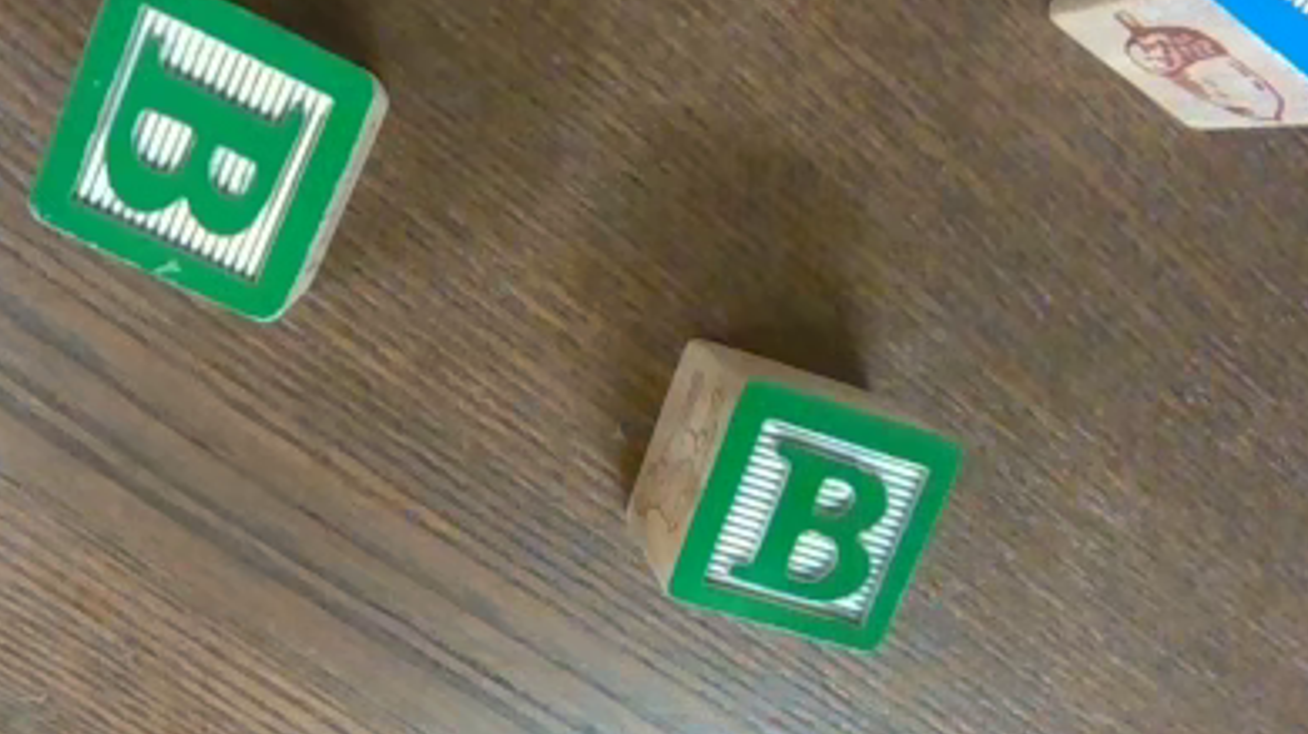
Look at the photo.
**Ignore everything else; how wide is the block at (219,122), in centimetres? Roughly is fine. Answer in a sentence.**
To grasp the block at (219,122), the gripper must open about 3 cm.

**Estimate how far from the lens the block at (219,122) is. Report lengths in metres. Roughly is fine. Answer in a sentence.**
In this image, the depth of the block at (219,122) is roughly 0.12 m.

